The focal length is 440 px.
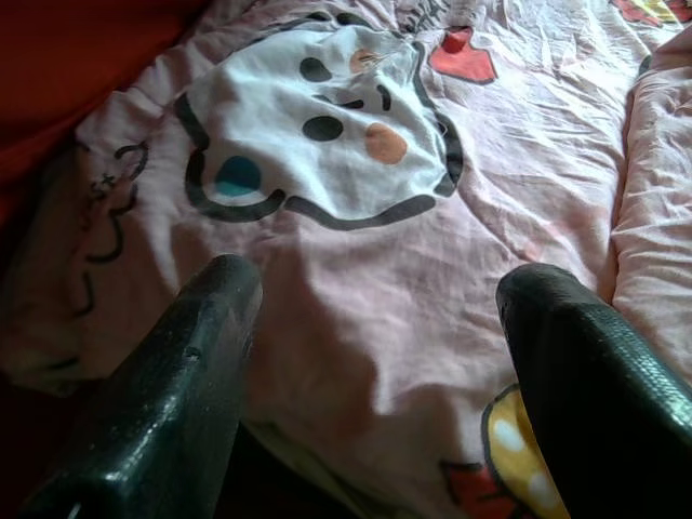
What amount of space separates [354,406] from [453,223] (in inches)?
4.44

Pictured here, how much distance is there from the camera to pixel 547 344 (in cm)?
7.8

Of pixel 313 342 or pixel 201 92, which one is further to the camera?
pixel 201 92

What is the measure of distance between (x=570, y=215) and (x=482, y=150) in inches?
2.71

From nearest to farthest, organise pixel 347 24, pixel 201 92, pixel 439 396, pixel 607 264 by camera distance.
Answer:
pixel 439 396 < pixel 607 264 < pixel 201 92 < pixel 347 24

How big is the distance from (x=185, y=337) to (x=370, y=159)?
206mm

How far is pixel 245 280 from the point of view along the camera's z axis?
0.093m

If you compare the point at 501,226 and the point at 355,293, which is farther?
the point at 501,226

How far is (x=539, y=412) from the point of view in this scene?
0.084 meters

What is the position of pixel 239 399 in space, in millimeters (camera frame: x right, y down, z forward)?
(-21, 27, 83)

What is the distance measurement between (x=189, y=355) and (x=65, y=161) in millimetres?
315

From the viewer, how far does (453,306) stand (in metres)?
0.221

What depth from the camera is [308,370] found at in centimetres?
21.3

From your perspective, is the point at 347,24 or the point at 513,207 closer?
the point at 513,207

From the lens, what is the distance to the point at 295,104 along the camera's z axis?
0.266 meters

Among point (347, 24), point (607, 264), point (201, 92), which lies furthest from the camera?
point (347, 24)

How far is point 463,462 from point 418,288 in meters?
0.083

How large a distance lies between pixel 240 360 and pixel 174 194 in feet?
0.616

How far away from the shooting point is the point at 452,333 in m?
0.213

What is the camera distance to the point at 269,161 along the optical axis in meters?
0.243

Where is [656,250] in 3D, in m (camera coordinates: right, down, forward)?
(0.155, -0.003, 0.215)

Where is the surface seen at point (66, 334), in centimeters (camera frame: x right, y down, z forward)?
(-19.8, 5.5, 30.6)

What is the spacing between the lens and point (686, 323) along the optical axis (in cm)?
17.8
